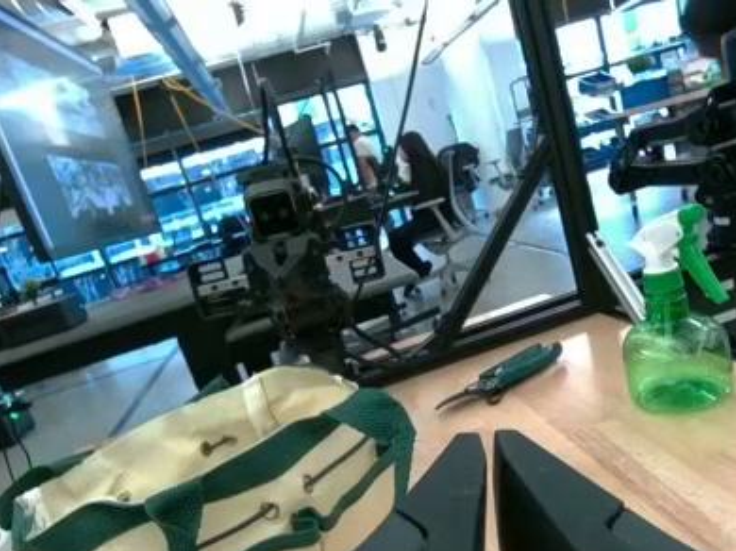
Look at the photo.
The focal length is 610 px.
The distance separating the green spray bottle at pixel (676, 342) from the fingertips is 0.424 meters.
